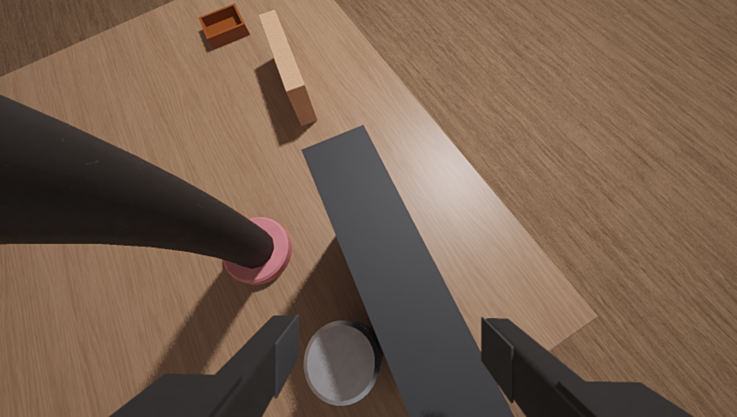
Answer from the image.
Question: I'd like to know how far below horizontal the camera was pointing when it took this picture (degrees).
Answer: 69

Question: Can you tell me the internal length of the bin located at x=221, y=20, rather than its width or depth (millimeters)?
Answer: 64

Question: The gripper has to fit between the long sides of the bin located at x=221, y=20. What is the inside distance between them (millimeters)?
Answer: 55

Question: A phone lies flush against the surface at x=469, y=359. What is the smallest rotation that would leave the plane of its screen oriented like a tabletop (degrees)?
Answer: 0

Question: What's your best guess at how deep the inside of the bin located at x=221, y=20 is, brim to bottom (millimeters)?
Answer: 19

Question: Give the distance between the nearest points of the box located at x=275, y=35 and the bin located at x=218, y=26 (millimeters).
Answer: 81

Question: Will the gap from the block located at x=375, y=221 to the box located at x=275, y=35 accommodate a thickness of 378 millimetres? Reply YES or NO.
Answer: NO.

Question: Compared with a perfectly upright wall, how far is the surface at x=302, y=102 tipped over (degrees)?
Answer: 0

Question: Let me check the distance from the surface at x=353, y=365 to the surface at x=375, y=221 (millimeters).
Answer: 132

